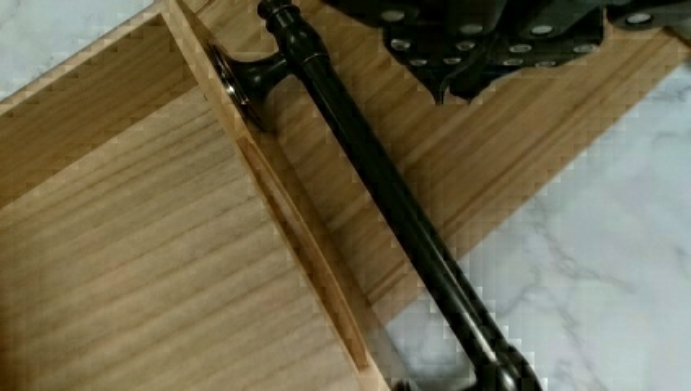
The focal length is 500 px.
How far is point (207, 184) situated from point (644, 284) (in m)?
0.308

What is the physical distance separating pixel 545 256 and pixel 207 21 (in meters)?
0.314

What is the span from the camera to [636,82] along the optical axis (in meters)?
0.349

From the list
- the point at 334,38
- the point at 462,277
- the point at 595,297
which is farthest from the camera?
the point at 334,38

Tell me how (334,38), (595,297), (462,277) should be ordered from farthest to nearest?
1. (334,38)
2. (595,297)
3. (462,277)

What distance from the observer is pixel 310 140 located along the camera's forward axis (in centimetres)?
37.2

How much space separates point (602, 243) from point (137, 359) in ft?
1.080

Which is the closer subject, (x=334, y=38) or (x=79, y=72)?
(x=79, y=72)

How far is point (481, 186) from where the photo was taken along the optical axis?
35.0 cm

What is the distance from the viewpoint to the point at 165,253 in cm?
36.5

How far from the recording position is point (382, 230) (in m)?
0.351

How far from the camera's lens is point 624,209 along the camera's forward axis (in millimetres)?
343

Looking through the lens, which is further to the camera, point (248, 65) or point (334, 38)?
point (334, 38)

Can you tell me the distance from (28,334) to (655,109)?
1.569 feet

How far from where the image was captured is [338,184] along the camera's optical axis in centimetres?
36.2

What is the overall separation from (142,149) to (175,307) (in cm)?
12.2

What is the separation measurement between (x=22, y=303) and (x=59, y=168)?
0.343 ft

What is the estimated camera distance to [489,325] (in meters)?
0.272

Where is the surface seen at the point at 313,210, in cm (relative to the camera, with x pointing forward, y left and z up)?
(34.2, 2.7, -1.4)

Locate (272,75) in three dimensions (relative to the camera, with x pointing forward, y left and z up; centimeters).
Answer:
(32.0, 5.1, 7.3)

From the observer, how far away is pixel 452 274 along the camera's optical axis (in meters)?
0.279

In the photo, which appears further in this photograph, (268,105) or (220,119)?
(268,105)

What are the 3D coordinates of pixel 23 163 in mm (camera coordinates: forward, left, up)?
(360, 236, 19)
